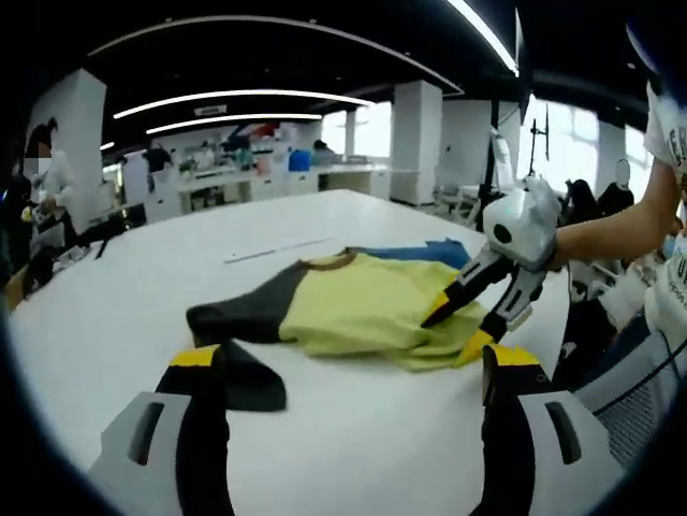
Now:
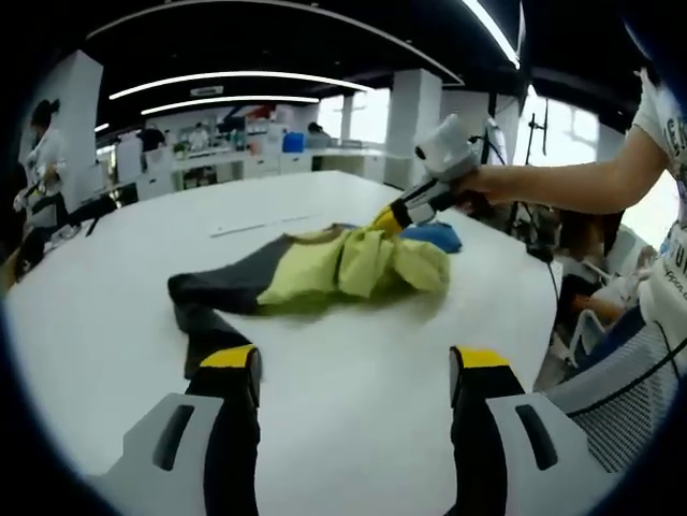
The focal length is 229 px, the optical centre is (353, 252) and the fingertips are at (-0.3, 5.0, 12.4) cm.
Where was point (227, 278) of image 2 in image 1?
[246, 308]
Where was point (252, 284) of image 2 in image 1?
[272, 313]
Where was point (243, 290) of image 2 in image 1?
[263, 320]
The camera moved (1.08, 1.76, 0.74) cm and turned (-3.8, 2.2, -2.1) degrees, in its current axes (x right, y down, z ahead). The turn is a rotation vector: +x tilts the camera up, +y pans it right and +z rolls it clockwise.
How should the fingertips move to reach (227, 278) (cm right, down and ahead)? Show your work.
Same point in image 1: (246, 308)
Lens distortion: too large to triangulate
Estimated depth ≈ 29.4 cm
Right of the camera ≈ -18.3 cm
Down from the camera ≈ 3.9 cm
From the fingertips = (right, down, depth) − fingertips = (-18.3, 3.9, 29.4) − (-0.3, 5.0, 12.4) = (-18.0, -1.1, 17.0) cm
Would closing now pinch that exact spot? no
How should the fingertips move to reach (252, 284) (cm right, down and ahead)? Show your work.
Same point in image 1: (272, 313)
Lens distortion: too large to triangulate
Estimated depth ≈ 29.8 cm
Right of the camera ≈ -14.2 cm
Down from the camera ≈ 4.5 cm
From the fingertips = (right, down, depth) − fingertips = (-14.2, 4.5, 29.8) − (-0.3, 5.0, 12.4) = (-13.9, -0.5, 17.4) cm
Would closing now pinch that exact spot? no
